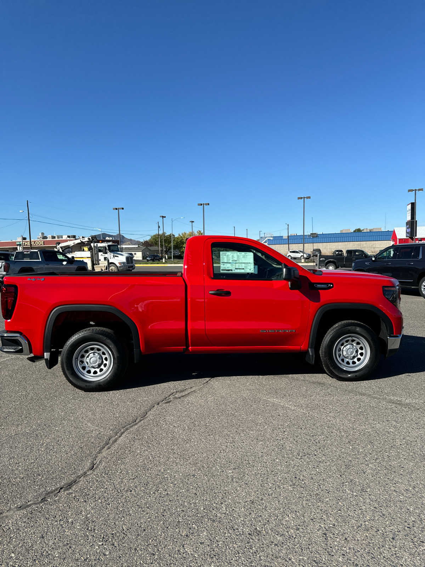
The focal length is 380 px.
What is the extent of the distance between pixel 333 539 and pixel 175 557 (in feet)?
3.12

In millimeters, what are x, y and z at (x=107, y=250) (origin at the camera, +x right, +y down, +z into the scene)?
(-10157, -3248, 37000)

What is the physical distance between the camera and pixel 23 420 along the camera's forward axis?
402 centimetres

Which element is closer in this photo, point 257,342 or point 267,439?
point 267,439

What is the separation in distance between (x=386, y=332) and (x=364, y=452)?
2316mm

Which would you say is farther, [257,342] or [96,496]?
[257,342]

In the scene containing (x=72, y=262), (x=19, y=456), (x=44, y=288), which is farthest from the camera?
(x=72, y=262)

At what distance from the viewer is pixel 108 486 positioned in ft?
9.39

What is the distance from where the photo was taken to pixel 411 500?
2.67m

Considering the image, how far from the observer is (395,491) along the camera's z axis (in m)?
2.77

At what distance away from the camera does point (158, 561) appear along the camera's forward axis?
7.09 feet

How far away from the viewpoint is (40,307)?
4.77 meters

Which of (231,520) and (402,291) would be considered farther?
(402,291)

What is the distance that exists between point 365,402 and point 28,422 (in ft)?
12.2

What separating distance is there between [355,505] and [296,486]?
42 cm

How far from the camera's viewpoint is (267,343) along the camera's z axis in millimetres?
5027

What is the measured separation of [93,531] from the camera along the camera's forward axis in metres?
2.39

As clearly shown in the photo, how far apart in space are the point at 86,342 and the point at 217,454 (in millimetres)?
2351

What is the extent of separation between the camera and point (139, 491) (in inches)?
110

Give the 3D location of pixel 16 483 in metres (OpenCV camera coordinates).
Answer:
(-1.49, 1.53, 2.90)

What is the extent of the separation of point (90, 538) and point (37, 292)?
3180mm

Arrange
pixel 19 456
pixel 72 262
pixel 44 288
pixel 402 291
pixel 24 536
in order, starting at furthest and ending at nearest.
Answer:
pixel 72 262 > pixel 402 291 > pixel 44 288 > pixel 19 456 > pixel 24 536

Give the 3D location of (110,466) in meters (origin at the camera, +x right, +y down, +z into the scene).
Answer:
(-0.83, 1.49, 3.12)
